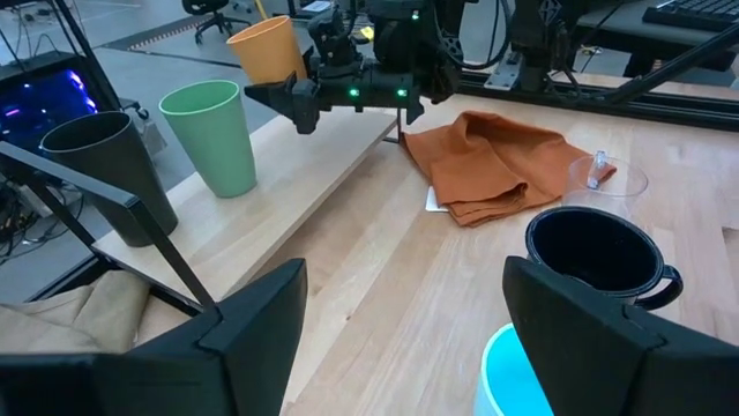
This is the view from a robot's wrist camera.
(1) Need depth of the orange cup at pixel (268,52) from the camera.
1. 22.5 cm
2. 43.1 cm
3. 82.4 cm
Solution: 2
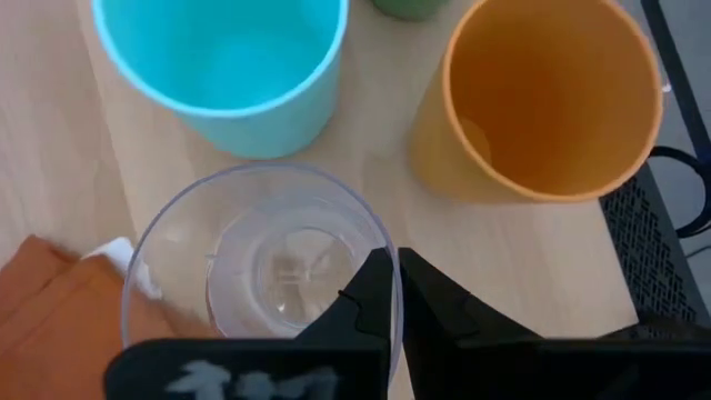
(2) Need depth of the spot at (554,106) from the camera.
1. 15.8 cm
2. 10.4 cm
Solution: 1
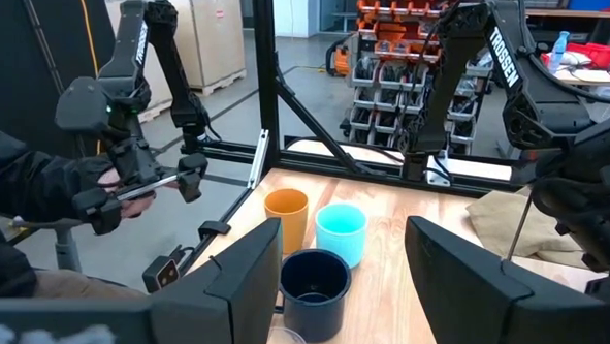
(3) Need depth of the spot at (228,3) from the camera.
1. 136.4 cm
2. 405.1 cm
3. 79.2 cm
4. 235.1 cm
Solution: 2
